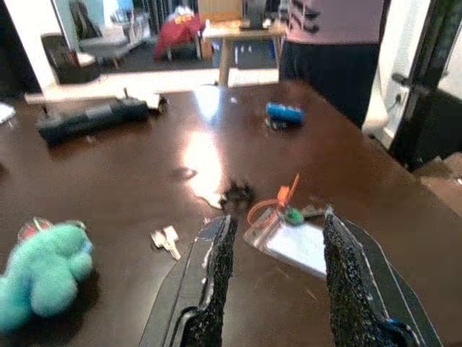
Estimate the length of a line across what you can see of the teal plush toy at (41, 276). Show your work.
Actual size: about 7.1 cm
Edge pixels: (27, 237), (55, 314)
Apparent size = sqrt((55 - 27)^2 + (314 - 237)^2) = 82 px
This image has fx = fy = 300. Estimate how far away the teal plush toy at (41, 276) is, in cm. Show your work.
Depth = focal length * actual size / apparent size = 300 * 7.1 / 82 = 26.0 cm
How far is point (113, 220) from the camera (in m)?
0.35
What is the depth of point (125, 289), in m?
0.27
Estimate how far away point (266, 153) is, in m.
0.47
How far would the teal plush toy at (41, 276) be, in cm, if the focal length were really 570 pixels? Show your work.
Depth = focal length * actual size / apparent size = 570 * 7.1 / 82 = 49.4 cm
